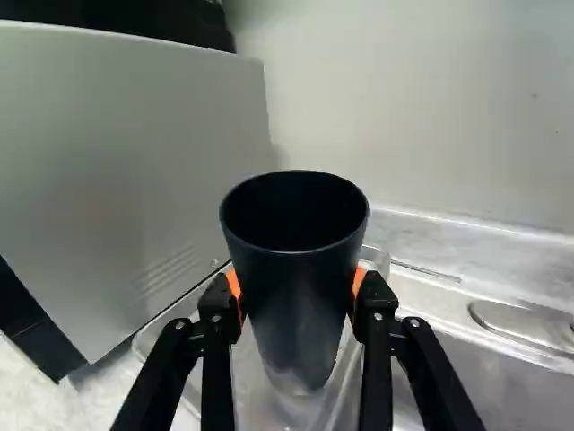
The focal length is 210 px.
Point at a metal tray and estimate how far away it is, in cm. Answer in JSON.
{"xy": [262, 408], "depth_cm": 19.9}
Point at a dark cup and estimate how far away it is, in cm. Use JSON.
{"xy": [293, 224], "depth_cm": 16.7}
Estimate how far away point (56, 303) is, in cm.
18.2
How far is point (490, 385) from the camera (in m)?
0.259
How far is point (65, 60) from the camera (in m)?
0.153
